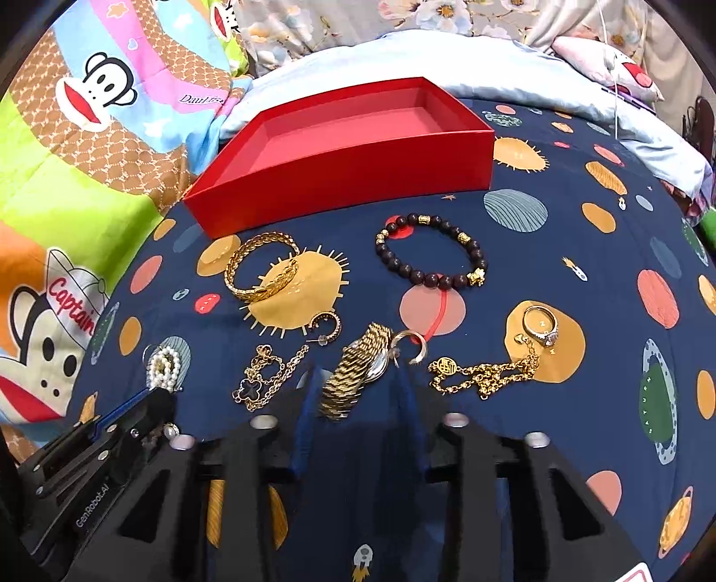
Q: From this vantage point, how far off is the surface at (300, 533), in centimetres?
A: 8.9 cm
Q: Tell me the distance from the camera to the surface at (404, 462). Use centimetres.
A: 10.3 cm
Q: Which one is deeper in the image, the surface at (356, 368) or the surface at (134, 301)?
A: the surface at (134, 301)
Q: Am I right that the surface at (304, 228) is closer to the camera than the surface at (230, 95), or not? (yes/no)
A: yes
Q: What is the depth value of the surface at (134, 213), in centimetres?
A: 26.1 cm
